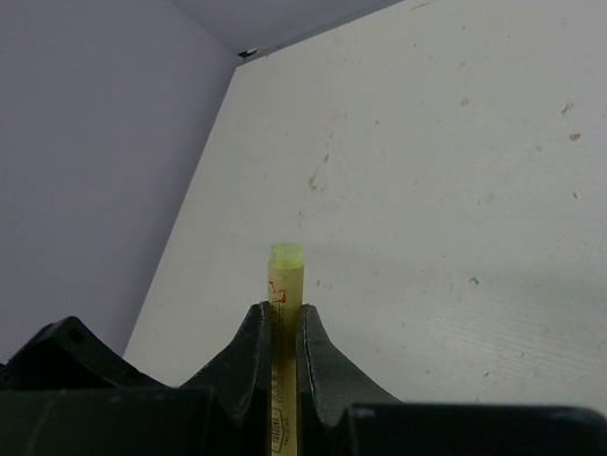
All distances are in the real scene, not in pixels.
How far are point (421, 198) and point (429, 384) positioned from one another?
161 millimetres

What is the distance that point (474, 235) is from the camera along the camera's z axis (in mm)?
358

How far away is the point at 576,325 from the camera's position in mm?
284

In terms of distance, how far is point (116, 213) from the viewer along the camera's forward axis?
713 mm

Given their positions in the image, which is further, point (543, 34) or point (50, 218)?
point (50, 218)

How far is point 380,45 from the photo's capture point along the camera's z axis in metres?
0.54

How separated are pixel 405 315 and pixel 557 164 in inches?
6.26

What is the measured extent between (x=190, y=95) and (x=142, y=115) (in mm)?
97

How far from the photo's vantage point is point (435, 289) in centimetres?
36.2

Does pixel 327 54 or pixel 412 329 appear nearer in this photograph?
pixel 412 329

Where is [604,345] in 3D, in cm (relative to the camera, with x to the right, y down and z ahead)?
(17.8, 7.0, 27.0)

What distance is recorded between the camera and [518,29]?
41.2cm

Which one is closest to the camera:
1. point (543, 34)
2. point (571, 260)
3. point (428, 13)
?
point (571, 260)

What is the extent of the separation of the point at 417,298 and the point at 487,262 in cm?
6.1

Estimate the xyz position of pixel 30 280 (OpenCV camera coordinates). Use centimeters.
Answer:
(-39.2, 7.5, 63.3)

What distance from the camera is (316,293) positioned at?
0.45 metres

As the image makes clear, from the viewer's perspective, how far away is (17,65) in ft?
2.02

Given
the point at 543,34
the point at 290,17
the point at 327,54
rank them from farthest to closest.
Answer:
the point at 290,17
the point at 327,54
the point at 543,34

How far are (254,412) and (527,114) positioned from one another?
372 millimetres

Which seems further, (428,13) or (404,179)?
(428,13)

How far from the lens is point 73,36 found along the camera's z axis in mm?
661

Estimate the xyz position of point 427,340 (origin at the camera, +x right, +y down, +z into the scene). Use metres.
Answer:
(0.095, 0.087, 0.349)

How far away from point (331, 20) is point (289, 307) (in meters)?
0.62
